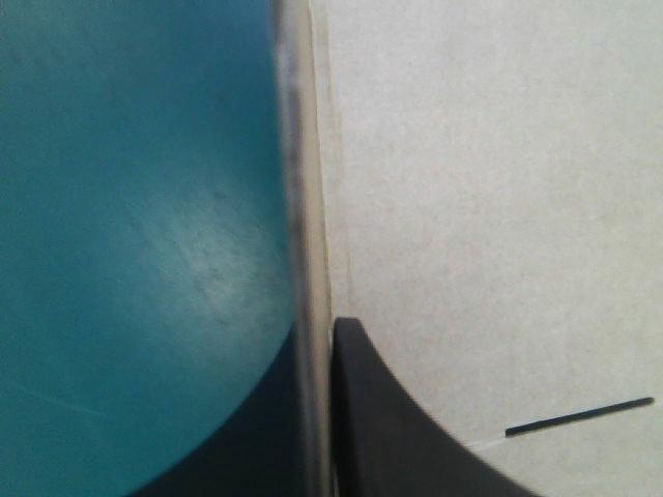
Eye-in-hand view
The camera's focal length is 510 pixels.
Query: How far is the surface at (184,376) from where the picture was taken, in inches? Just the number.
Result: 9
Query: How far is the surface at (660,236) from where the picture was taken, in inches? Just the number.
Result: 8
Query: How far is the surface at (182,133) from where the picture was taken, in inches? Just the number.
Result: 8
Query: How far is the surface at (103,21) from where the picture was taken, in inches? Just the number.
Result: 7
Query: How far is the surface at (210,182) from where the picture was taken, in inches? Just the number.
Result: 8
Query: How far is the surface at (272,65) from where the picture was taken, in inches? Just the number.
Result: 7
